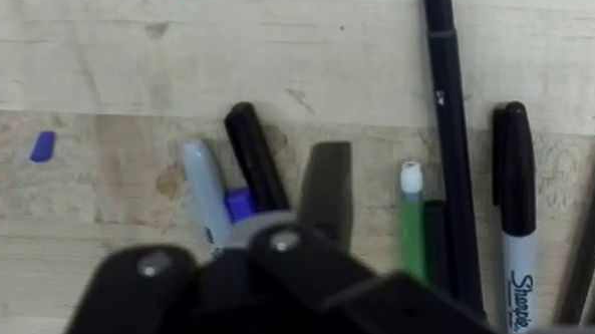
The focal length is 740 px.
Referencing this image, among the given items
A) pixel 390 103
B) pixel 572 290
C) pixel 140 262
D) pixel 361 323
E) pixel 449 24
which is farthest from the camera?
pixel 572 290

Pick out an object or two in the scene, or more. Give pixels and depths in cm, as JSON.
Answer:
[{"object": "black-capped marker", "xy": [519, 213], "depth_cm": 25.8}, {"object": "long black pen", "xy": [453, 122], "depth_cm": 24.8}]

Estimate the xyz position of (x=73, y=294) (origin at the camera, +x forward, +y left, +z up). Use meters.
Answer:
(0.320, 0.088, -0.050)

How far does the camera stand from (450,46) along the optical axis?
23.6cm

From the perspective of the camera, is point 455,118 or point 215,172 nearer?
point 455,118

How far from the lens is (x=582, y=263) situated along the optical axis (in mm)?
272

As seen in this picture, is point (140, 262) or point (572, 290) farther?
point (572, 290)

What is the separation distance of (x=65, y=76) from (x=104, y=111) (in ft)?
0.06

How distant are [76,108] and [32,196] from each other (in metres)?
0.04

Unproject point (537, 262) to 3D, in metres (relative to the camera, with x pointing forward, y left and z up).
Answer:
(0.281, -0.093, -0.038)

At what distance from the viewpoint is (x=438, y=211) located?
26.9cm

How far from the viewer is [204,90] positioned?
10.50 inches

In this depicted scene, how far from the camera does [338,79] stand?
0.26 meters

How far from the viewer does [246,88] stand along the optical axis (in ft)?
0.87

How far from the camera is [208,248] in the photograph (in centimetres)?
30.0

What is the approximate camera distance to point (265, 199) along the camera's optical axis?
272 mm

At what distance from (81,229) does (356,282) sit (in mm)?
221

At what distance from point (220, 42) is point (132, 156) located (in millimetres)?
58
